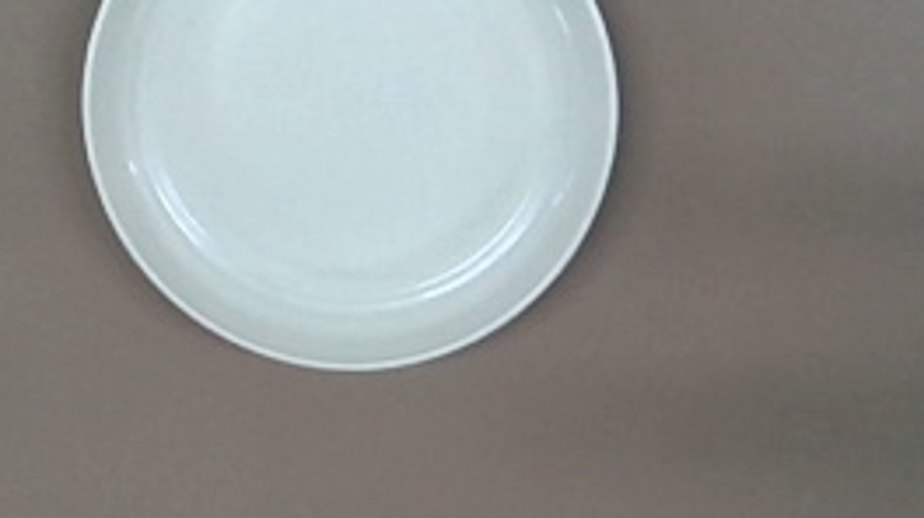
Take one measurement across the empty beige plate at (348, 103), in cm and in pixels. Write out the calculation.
Actual span ≈ 20.1 cm
Edge pixels: (82, 106), (617, 106)
Span in the image = 617 - 82 = 535 px
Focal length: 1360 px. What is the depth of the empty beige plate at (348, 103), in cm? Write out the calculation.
Distance = focal length · actual span / span in the image = 1360 · 20.1 / 535 = 51.1 cm
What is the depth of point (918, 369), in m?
0.551
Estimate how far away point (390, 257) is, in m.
0.539
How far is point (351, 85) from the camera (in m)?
0.522
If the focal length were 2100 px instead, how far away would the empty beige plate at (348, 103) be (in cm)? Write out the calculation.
Distance = focal length · actual span / span in the image = 2100 · 20.1 / 535 = 78.9 cm
